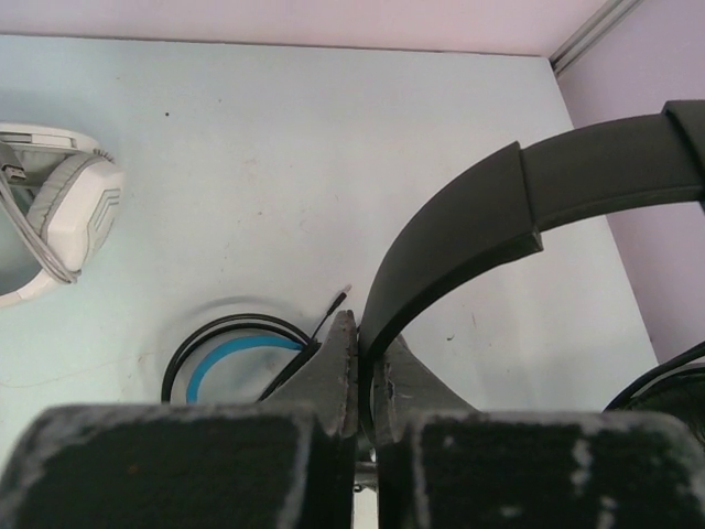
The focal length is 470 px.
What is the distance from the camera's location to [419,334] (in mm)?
618

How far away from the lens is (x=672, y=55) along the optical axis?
0.70 meters

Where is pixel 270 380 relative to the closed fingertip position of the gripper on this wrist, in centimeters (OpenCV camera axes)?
(-9.7, 11.3, 39.0)

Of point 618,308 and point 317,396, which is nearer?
point 317,396

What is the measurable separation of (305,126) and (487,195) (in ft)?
1.97

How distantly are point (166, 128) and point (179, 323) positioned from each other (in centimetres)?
24.1

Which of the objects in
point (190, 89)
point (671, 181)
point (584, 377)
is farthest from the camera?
point (584, 377)

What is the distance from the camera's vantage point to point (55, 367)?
48.2 cm

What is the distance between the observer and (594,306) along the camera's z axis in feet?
2.39

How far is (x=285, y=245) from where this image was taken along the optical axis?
0.59 metres

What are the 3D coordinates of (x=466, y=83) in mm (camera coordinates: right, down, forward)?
(189, -300, 774)

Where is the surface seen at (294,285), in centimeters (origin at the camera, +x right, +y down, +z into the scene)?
(-7.0, 2.6, 58.4)

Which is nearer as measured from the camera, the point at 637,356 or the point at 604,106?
the point at 637,356

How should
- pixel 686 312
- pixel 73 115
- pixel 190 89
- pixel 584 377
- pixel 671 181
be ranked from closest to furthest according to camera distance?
pixel 671 181 < pixel 73 115 < pixel 190 89 < pixel 584 377 < pixel 686 312

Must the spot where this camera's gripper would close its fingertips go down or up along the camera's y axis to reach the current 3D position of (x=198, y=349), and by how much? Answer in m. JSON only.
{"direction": "down", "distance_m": 0.075}

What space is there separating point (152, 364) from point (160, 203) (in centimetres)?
18.4

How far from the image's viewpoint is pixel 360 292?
60.9 centimetres

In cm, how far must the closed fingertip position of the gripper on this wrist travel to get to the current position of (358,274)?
46.5

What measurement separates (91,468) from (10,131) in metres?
0.52

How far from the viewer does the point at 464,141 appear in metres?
0.74

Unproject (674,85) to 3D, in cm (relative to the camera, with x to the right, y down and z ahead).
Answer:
(49.7, -27.6, 70.0)

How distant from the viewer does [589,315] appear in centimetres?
72.0

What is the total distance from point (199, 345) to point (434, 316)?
0.30 metres

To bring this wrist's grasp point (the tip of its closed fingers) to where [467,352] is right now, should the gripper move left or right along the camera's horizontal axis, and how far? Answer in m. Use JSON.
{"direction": "right", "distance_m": 0.151}

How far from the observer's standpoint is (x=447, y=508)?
0.03 metres

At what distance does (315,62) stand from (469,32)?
261mm
